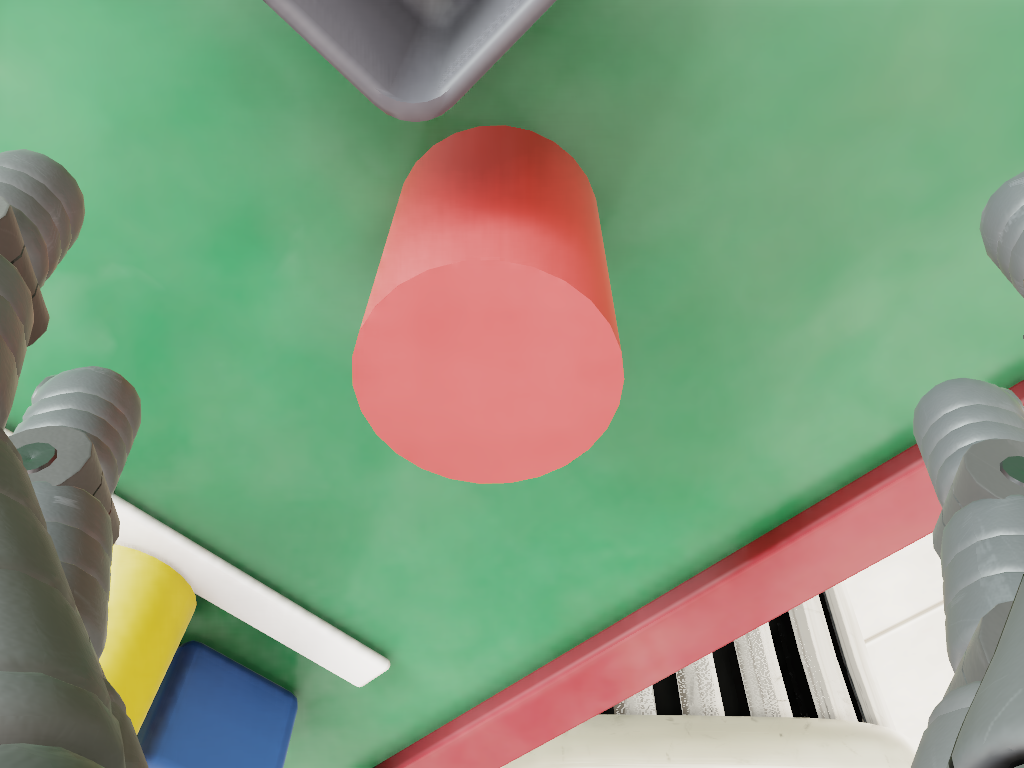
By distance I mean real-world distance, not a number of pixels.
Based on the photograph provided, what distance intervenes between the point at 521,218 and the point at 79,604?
8.4 cm

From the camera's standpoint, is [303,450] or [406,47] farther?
[303,450]

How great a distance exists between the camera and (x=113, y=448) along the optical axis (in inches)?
5.25

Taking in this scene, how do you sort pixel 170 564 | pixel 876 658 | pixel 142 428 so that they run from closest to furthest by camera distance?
1. pixel 142 428
2. pixel 170 564
3. pixel 876 658

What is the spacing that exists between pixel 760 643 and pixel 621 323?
0.371 metres

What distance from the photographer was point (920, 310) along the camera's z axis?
0.200 metres

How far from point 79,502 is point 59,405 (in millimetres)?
23

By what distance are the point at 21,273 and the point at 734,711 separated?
1.579 feet

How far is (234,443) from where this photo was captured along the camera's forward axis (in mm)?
225

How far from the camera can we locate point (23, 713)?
48mm

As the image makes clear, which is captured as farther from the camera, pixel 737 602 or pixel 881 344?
pixel 737 602

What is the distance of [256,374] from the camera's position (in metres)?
0.213

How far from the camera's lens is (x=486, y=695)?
0.939 feet

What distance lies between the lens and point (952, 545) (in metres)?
0.117

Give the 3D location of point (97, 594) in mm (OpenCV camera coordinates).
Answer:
(-52, 27, 109)

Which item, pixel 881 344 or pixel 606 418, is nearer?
pixel 606 418

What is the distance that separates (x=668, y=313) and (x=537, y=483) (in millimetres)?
61

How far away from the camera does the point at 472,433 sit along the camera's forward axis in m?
0.146

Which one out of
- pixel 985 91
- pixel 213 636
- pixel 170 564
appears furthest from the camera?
pixel 213 636

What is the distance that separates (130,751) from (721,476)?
0.170 meters

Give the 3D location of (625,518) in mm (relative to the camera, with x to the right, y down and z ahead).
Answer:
(31, 37, 239)

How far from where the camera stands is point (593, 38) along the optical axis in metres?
0.166

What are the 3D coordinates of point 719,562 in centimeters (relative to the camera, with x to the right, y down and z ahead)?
(5.9, 5.1, 24.6)
